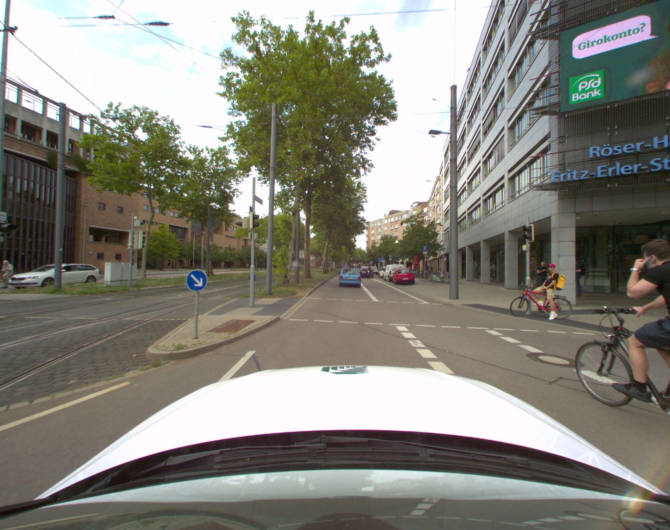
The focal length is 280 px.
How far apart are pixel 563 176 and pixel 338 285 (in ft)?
49.2

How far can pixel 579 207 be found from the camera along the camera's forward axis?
450 inches

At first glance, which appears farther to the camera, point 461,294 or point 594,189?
point 461,294

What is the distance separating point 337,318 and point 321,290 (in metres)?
8.73

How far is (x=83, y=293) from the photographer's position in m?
13.9

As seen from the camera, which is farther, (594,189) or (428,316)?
(594,189)

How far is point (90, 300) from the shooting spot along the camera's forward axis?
1268 cm

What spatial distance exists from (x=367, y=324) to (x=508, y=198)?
50.8ft

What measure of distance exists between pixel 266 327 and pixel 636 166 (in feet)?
44.1

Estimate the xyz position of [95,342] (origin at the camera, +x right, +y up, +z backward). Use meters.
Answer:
(-4.90, -1.57, -5.91)

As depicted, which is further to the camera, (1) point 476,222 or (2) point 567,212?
(1) point 476,222

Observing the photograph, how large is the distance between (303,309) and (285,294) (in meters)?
4.15

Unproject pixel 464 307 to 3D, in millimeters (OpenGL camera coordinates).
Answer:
(5475, -1776, -11703)

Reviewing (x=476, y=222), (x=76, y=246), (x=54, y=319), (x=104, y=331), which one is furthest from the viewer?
(x=76, y=246)

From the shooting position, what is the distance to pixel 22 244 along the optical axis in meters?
28.6

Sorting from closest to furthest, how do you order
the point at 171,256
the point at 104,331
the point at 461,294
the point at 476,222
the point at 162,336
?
the point at 162,336 → the point at 104,331 → the point at 461,294 → the point at 476,222 → the point at 171,256

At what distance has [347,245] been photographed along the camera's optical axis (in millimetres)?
78129

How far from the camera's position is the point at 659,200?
33.7 feet

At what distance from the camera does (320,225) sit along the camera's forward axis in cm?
4481

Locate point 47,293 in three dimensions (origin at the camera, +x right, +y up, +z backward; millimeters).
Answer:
(-13848, -1344, -13871)

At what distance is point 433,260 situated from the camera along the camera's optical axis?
6945 centimetres

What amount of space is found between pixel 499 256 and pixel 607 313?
27.8 m

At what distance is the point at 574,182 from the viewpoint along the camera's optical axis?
10.9 metres
